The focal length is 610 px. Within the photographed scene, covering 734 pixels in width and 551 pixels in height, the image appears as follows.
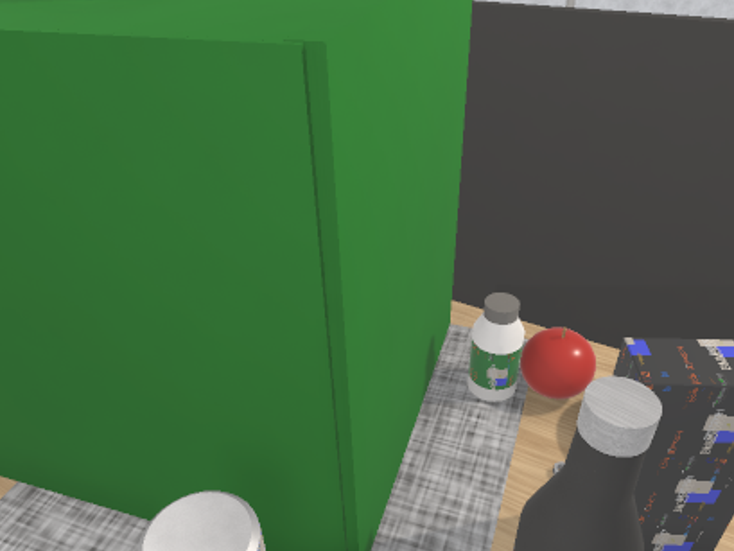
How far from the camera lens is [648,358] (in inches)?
14.17

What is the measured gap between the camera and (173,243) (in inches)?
11.63

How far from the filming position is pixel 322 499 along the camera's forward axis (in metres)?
0.375

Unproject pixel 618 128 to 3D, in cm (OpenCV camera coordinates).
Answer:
(32.9, -19.1, 81.8)

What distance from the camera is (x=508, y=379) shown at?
551 millimetres

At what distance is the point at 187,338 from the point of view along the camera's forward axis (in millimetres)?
330

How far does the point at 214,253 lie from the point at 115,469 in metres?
0.239

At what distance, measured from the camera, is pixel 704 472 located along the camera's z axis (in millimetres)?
379

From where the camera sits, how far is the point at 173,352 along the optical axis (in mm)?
341

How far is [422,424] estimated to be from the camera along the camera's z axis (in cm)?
54.2

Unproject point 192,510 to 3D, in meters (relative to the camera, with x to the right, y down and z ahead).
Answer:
(-0.097, 0.132, 0.332)

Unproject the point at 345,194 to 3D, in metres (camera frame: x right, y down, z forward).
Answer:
(-0.009, -0.034, 0.268)

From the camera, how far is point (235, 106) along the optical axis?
0.804 feet
